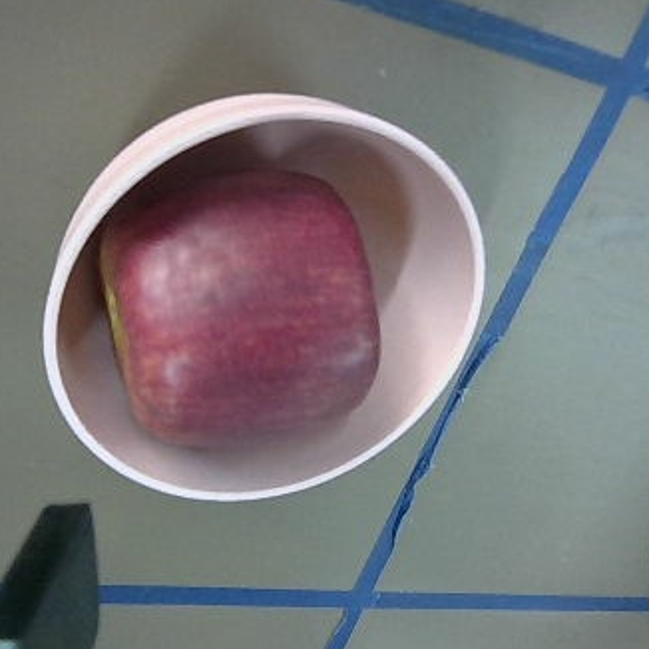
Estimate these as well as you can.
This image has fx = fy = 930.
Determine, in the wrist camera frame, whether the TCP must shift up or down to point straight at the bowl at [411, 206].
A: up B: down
A
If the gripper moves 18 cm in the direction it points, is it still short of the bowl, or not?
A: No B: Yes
A
